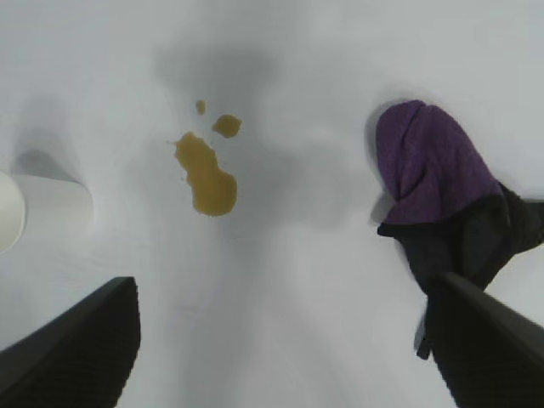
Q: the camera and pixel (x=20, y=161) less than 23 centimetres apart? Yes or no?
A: no
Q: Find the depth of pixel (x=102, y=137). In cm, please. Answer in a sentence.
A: Looking through the camera, pixel (x=102, y=137) is about 38.8 centimetres away.
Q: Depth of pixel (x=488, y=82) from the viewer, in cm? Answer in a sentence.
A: Pixel (x=488, y=82) appears at a camera distance of 28.5 centimetres.
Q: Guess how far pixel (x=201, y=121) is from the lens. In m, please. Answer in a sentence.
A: Pixel (x=201, y=121) is at a depth of 0.358 metres.
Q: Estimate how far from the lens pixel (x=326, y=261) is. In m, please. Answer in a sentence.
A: Relative to the camera, pixel (x=326, y=261) sits at a depth of 0.315 metres.
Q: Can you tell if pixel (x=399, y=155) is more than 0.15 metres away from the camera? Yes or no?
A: yes
